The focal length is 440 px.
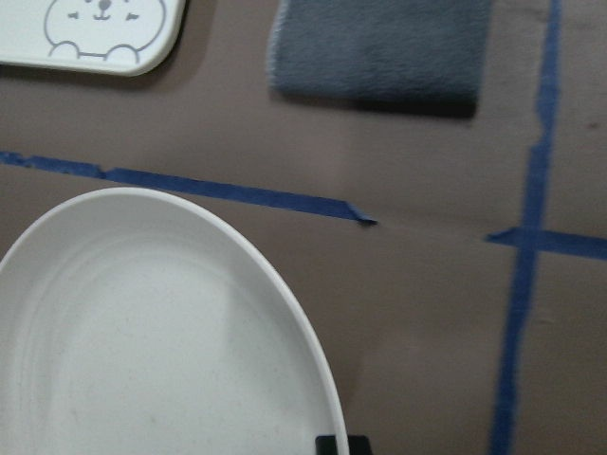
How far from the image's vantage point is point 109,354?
8.33 inches

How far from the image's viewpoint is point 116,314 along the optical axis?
0.209 m

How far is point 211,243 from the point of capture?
18.3 centimetres

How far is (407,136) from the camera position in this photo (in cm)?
23.1

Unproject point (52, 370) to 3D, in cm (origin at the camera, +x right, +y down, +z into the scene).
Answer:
(-12.9, 7.4, 22.4)

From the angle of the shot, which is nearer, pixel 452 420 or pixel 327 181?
pixel 452 420

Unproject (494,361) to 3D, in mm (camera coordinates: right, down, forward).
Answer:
(90, 64, 208)

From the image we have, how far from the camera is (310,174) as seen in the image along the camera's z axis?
247mm

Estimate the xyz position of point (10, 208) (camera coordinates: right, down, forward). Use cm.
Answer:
(-21.9, -1.3, 32.5)

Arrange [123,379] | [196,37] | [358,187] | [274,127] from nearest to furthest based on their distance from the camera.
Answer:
[123,379]
[358,187]
[274,127]
[196,37]

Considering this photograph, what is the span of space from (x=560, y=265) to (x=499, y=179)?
0.159 ft

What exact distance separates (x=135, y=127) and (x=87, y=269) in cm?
12.0

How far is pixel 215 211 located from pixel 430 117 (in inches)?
5.26

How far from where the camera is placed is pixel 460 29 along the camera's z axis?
21.8cm

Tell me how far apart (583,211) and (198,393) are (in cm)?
19.1

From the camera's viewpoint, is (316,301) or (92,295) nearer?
(92,295)

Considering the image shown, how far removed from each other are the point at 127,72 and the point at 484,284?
0.254 metres

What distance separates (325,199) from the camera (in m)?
0.243

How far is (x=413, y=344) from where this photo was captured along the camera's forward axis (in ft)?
0.723

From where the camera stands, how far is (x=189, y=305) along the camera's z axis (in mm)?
190

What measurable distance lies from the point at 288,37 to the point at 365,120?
2.63 inches

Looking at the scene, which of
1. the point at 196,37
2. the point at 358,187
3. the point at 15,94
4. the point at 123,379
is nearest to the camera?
the point at 123,379

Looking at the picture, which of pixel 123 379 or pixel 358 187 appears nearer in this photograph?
pixel 123 379
